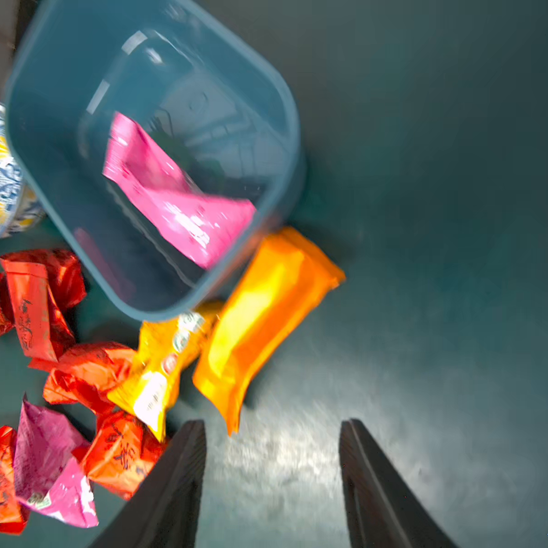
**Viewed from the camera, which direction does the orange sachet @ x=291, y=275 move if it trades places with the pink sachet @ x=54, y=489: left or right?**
left

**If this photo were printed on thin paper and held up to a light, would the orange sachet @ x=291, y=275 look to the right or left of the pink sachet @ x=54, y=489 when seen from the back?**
left

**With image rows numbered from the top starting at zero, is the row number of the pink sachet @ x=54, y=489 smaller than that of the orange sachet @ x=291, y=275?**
no

